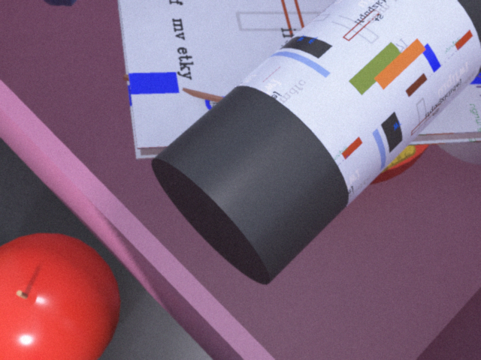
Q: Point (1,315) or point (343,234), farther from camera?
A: point (343,234)
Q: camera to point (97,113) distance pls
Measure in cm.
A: 43.8
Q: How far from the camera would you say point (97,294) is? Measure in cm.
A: 34.6
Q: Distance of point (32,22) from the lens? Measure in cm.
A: 45.9
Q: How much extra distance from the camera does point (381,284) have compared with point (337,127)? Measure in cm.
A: 17.8
